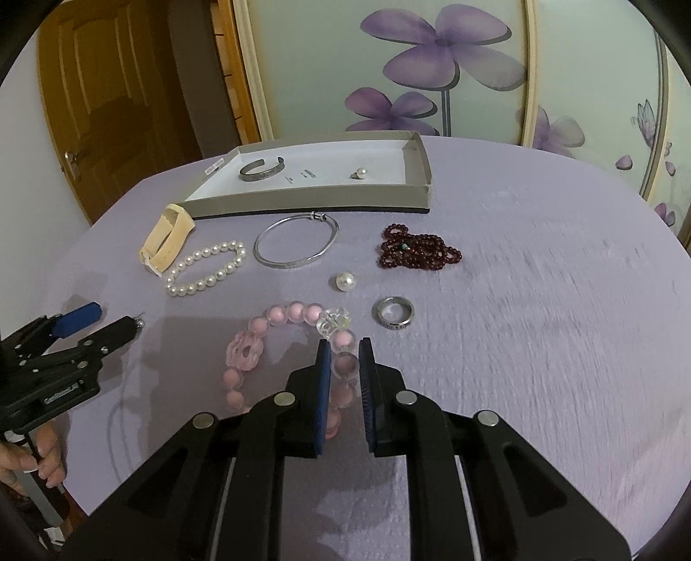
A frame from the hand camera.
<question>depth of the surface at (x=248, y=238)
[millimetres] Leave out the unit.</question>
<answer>231</answer>
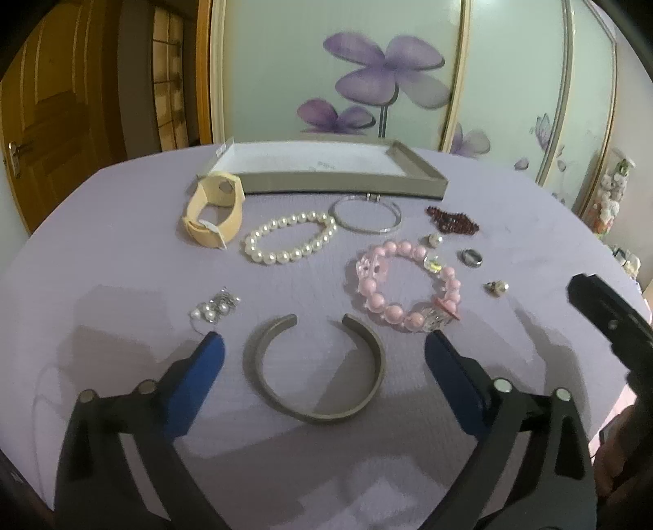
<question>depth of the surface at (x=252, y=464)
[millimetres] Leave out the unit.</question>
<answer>83</answer>
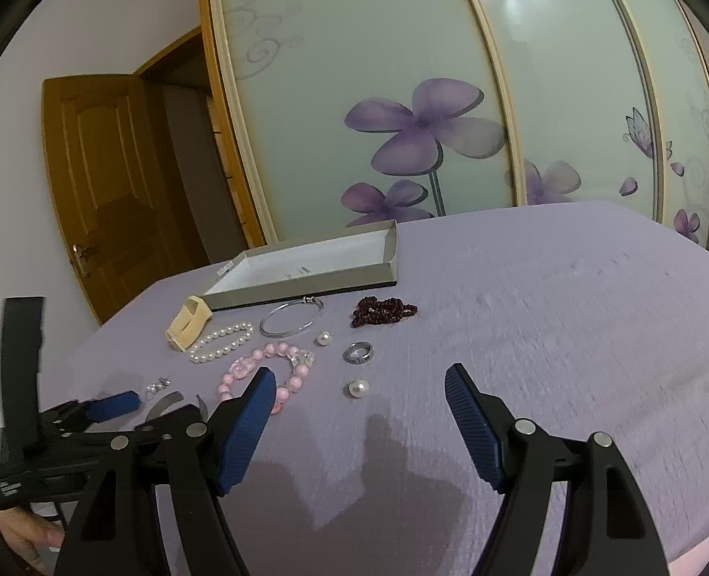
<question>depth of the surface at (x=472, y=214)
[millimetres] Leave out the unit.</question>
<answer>505</answer>
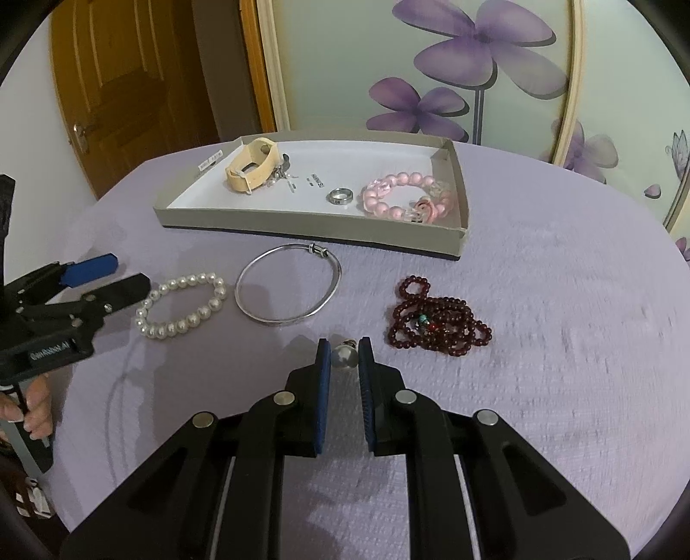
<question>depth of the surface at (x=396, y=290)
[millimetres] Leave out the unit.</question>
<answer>164</answer>
